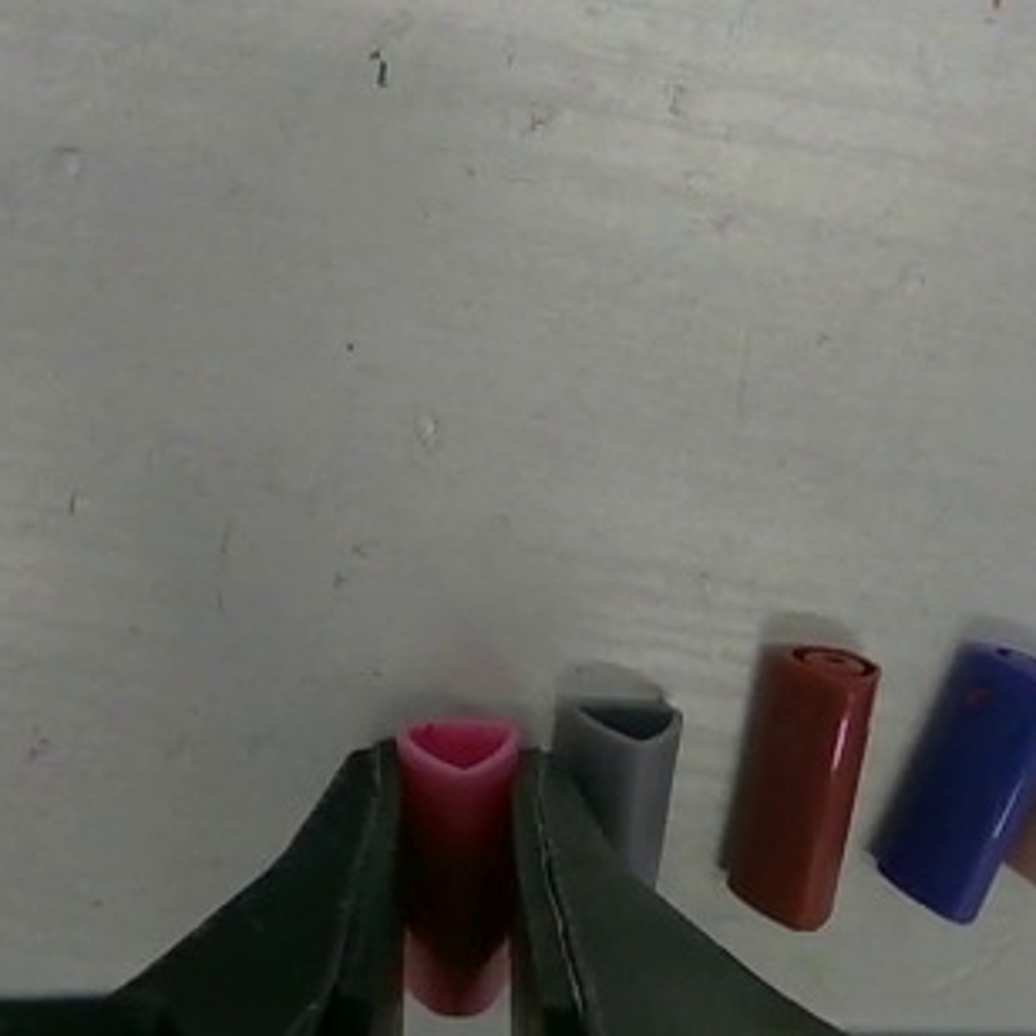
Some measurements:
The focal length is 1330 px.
what is distance of the blue cap to the camera
(in centimeters)
14.8
Width across the blue cap, please. (in centimeters)
1.3
Give me the longest visible dimension of the blue cap. (in centimeters)
3.1
